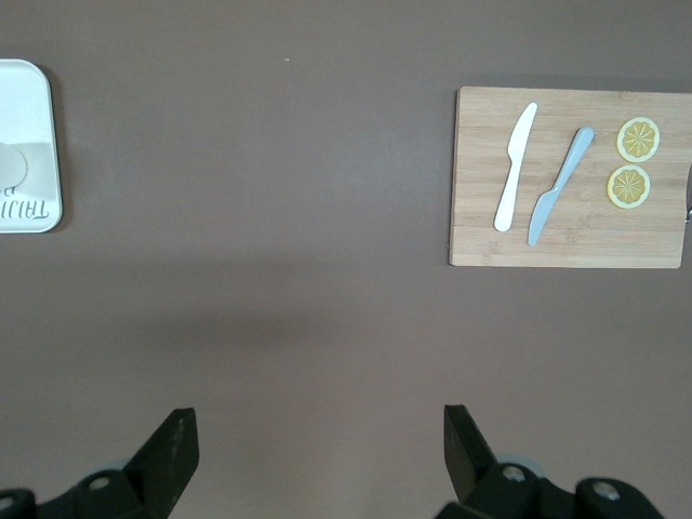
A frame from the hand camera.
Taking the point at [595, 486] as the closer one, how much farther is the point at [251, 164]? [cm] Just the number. 46.8
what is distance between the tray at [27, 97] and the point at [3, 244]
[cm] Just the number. 20.0
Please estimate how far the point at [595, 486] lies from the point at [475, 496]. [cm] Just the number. 2.8
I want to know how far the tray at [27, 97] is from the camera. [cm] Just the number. 54.2
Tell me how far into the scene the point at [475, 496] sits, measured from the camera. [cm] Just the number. 9.6
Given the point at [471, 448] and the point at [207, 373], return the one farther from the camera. point at [207, 373]
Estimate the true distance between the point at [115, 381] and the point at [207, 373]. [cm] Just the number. 13.3
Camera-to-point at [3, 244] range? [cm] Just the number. 56.7
